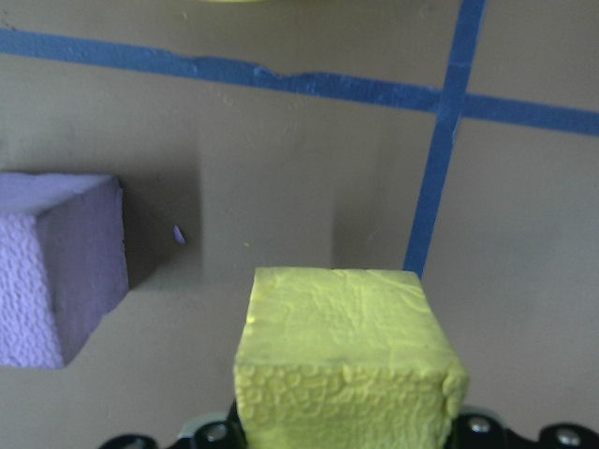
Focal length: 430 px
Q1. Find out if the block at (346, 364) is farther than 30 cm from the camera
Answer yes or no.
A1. No

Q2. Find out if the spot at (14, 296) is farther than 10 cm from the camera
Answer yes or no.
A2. Yes

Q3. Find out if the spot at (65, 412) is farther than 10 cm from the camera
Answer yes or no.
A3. Yes

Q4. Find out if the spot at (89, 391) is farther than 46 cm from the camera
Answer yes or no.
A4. No

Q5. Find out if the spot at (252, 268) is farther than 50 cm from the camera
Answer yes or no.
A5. No

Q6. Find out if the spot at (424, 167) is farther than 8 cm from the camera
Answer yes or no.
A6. Yes

